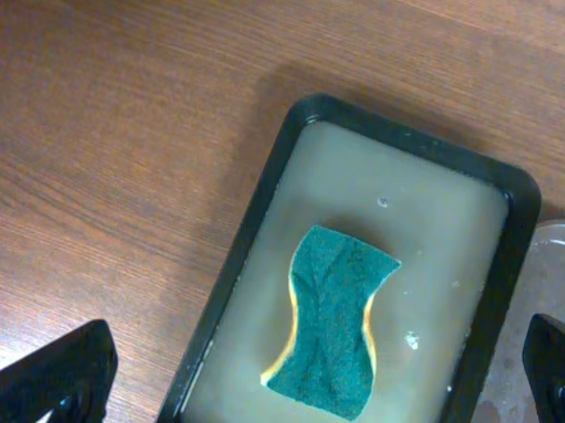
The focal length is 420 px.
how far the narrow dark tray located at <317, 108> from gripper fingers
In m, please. ~0.244 meters.
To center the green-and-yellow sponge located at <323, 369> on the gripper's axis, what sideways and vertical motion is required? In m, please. 0.001 meters right, then 0.153 meters down.
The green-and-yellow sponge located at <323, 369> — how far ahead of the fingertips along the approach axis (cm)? ~12.4 centimeters.
